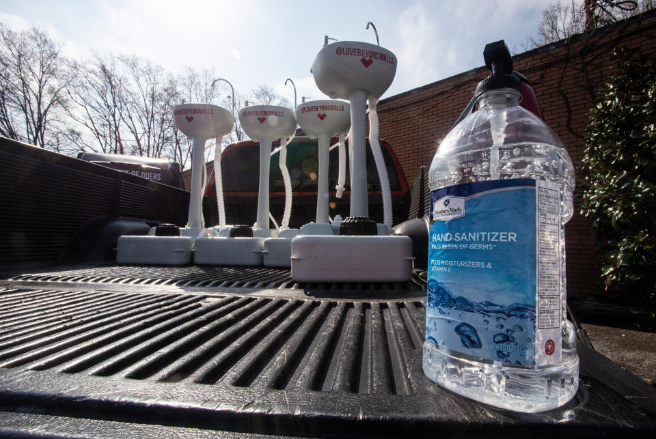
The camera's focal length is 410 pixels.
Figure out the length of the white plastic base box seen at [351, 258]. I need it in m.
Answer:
0.40
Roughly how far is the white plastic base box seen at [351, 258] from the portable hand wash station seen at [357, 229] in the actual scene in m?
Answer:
0.12
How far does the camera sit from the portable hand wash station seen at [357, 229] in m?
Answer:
1.43
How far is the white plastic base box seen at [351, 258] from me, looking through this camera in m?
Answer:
1.36
